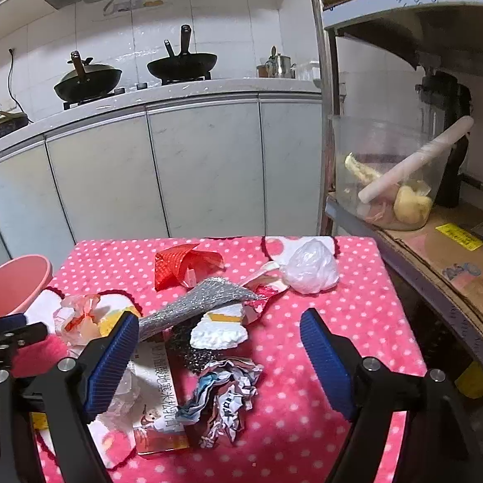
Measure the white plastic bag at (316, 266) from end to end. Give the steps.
Actual size ≈ 6.0 cm
Edges: (294, 289), (331, 252)
Size in pixels = √((331 - 294)² + (289 - 252)²) = 52 px
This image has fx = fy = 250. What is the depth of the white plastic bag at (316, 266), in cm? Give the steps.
Depth = focal length × actual size / size in pixels = 250 × 6.0 / 52 = 28.8 cm
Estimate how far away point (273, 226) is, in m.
1.063
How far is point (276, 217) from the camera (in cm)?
104.3
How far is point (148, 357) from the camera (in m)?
0.202
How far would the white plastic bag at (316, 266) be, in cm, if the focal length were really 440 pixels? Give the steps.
Depth = focal length × actual size / size in pixels = 440 × 6.0 / 52 = 50.8 cm
